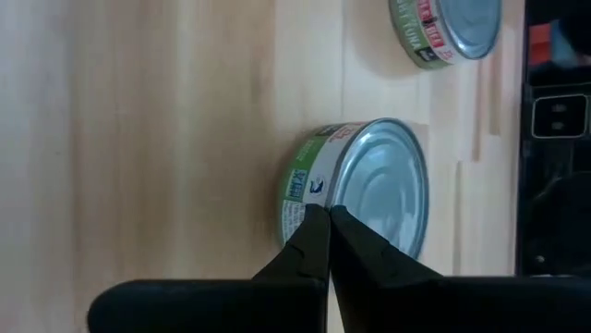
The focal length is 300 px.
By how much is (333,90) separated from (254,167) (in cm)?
6.6

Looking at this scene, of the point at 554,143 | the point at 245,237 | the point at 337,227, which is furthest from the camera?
the point at 554,143

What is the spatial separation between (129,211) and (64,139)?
0.105 ft

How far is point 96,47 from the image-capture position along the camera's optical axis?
4.00 inches

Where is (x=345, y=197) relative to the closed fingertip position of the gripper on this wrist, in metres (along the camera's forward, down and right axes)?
(0.015, -0.007, 0.010)

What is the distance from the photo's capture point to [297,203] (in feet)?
0.424

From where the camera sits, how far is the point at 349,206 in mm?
126

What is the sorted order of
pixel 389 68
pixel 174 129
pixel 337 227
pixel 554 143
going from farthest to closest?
1. pixel 554 143
2. pixel 389 68
3. pixel 174 129
4. pixel 337 227

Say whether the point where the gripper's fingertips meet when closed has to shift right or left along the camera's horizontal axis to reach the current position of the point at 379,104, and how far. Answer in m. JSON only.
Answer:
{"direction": "right", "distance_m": 0.042}

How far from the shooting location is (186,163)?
122 mm

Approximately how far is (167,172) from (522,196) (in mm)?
386

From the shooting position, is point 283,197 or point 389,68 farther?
point 389,68

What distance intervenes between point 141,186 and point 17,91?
0.150 feet

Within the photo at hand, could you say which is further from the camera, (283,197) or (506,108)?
(506,108)

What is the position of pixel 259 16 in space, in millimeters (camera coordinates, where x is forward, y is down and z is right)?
(139, -72, -18)

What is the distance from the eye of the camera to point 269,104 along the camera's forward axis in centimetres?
14.4

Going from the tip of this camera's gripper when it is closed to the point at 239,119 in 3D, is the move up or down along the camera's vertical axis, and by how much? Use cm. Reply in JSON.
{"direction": "up", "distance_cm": 4.1}

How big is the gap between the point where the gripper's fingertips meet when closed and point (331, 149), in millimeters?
34

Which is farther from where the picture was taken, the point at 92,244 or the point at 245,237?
the point at 245,237

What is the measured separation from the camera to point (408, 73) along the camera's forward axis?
21.1 cm

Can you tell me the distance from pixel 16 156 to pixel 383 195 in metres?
0.138

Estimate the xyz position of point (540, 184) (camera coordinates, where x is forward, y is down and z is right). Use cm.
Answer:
(33.2, 1.7, 27.2)

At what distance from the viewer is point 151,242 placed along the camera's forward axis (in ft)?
0.377

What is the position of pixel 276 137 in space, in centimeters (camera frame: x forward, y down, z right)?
(14.7, -1.6, -1.1)

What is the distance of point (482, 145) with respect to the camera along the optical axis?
29.1 cm

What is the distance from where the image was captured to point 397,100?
0.204m

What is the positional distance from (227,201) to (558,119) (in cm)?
36.4
